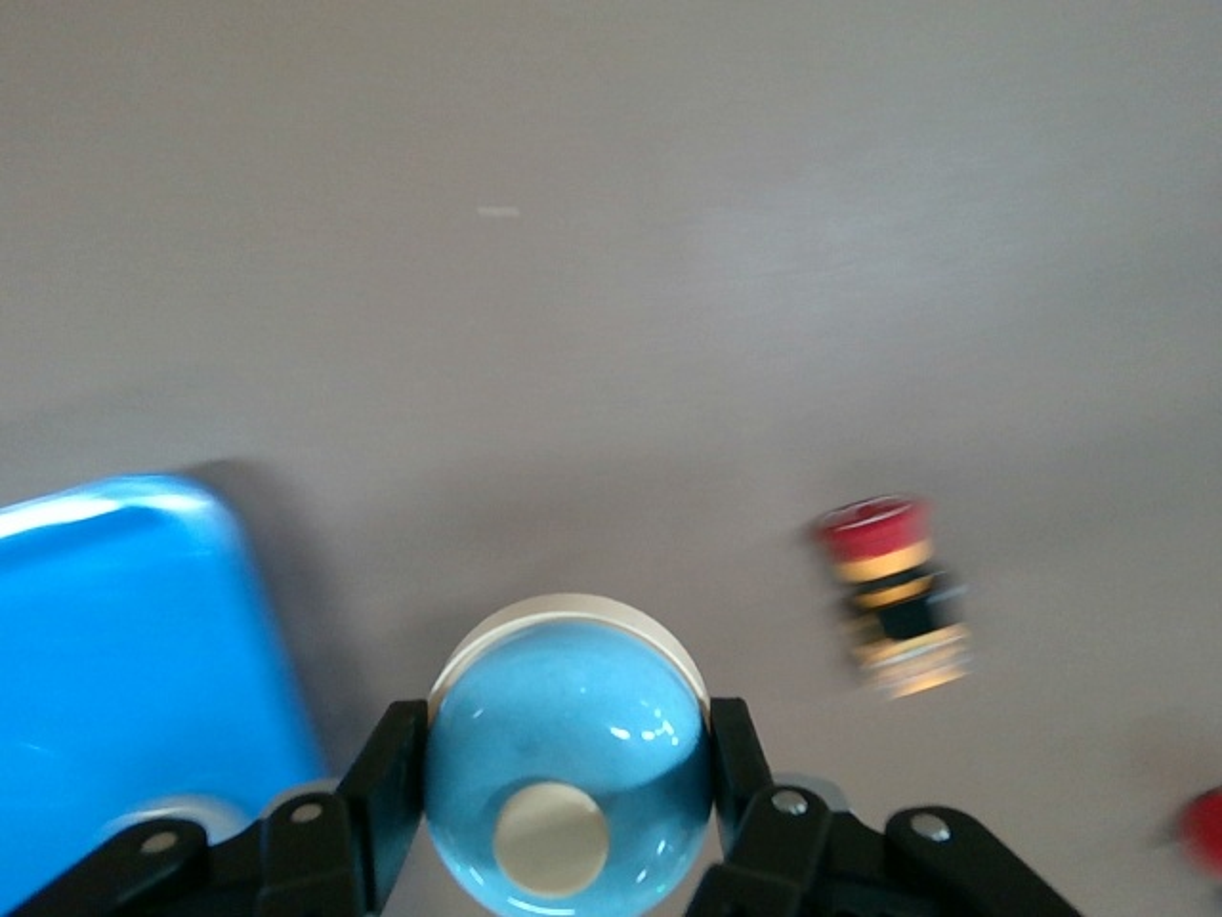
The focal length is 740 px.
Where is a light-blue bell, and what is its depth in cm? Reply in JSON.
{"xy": [568, 755], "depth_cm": 12.7}
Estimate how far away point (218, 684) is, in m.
0.347
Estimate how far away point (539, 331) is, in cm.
32.7
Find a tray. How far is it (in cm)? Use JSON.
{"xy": [134, 652], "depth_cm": 34.6}
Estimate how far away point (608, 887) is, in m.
0.129
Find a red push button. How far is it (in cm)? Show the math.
Position in the image: (888, 595)
Edge pixels: (861, 502), (928, 689)
Size in pixels = √((928 - 861)² + (689 - 502)²) = 199 px
True size ≈ 8.2 cm
Depth = focal length × true size / size in pixels = 740 × 8.2 / 199 = 30.5 cm
